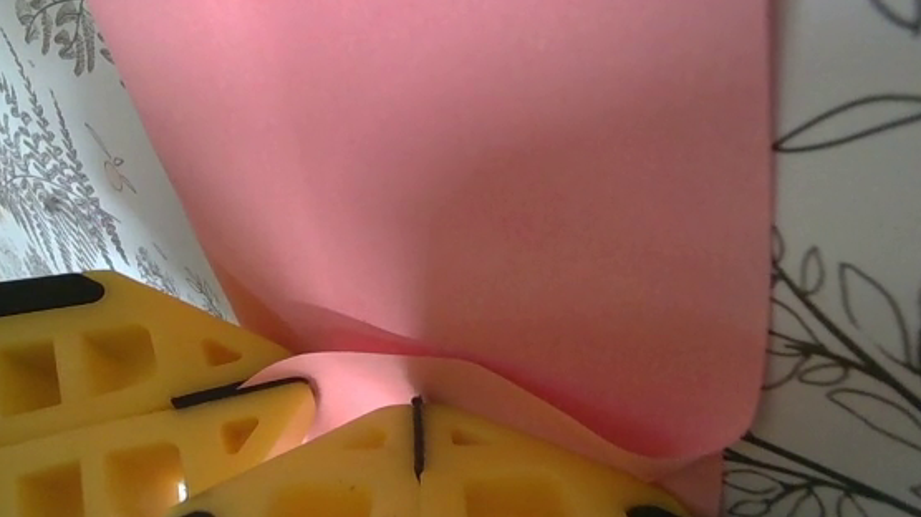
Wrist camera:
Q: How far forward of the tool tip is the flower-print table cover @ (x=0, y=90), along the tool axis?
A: around 13 centimeters
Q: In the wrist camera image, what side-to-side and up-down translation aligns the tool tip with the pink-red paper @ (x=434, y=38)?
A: right by 0 centimeters / up by 6 centimeters
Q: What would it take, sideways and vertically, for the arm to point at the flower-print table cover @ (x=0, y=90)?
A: left by 13 centimeters / up by 1 centimeter
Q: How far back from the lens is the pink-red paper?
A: around 6 centimeters
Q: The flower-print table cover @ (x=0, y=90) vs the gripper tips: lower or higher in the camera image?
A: higher
